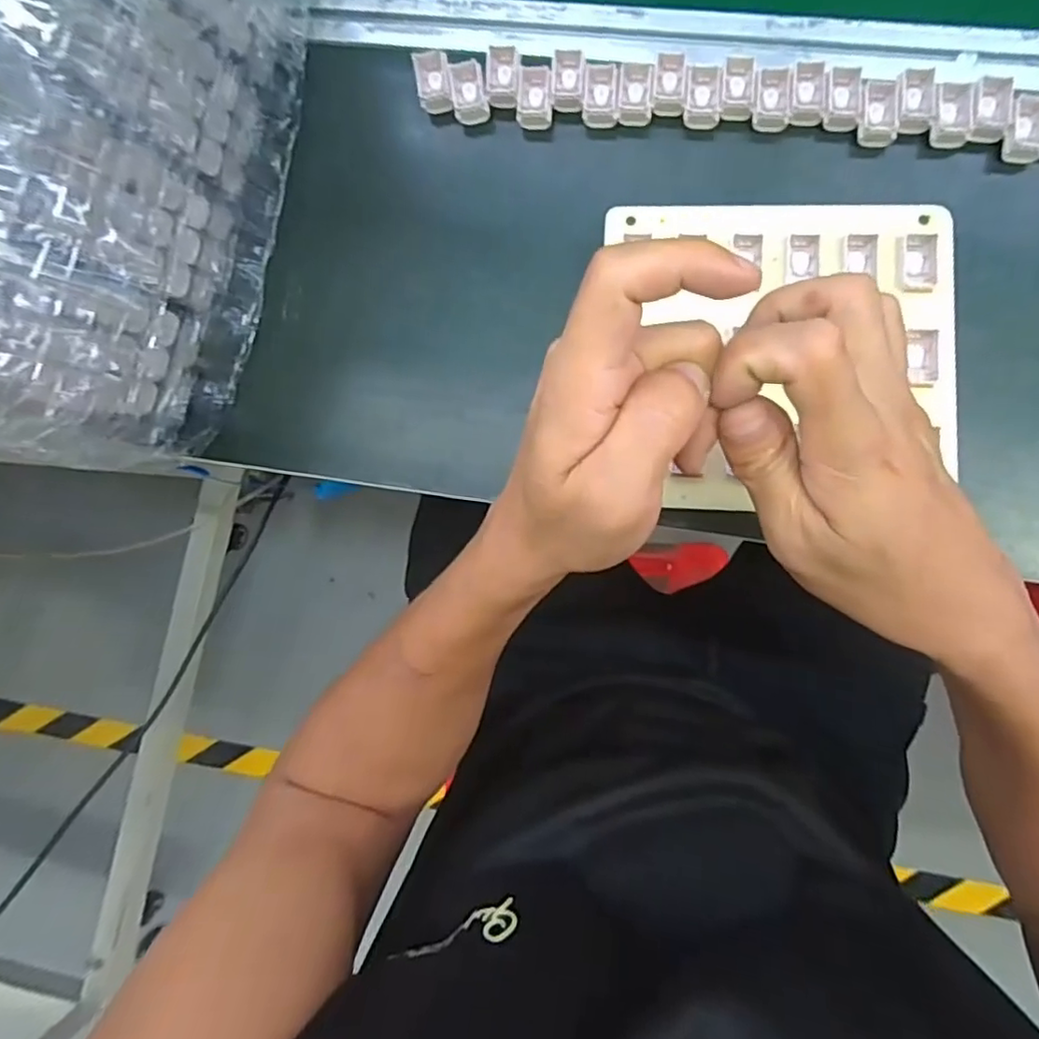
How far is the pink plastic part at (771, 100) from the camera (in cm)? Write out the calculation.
Endpoints: (773, 67), (769, 133)
True span ~ 4.1 cm
Apparent span = sqrt((773 - 769)**2 + (133 - 67)**2) = 66 px
Focal length ~ 600 px
Depth = focal length * true span / apparent span = 600 * 4.1 / 66 = 37.3 cm
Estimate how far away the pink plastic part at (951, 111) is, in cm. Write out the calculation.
Endpoints: (956, 82), (946, 149)
True span ~ 4.1 cm
Apparent span = sqrt((956 - 946)**2 + (149 - 82)**2) = 68 px
Depth = focal length * true span / apparent span = 600 * 4.1 / 68 = 36.2 cm
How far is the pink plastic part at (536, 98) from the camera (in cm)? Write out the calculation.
Endpoints: (534, 65), (534, 131)
True span ~ 4.3 cm
Apparent span = 131 - 65 = 66 px
Depth = focal length * true span / apparent span = 600 * 4.3 / 66 = 39.1 cm
